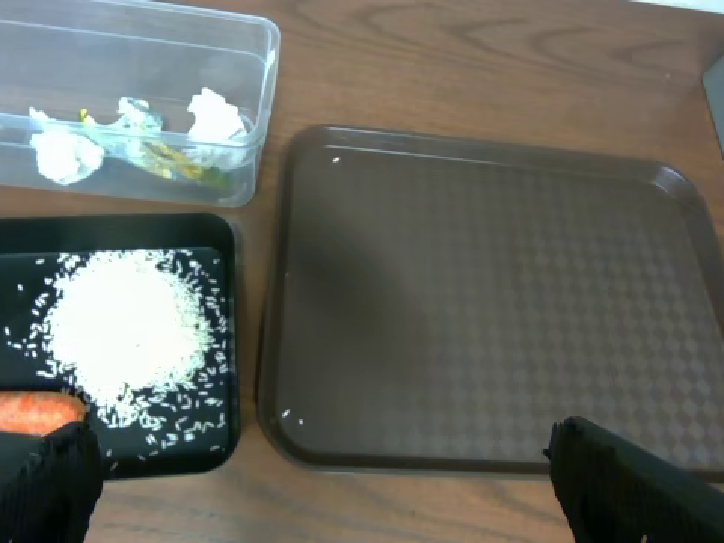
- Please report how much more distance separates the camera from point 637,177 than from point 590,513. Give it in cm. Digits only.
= 42.8
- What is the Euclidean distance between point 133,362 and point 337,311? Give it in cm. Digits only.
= 16.0
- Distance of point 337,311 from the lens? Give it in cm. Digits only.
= 39.6
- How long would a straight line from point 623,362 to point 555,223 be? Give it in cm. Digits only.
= 13.5
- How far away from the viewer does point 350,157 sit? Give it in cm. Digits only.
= 46.4
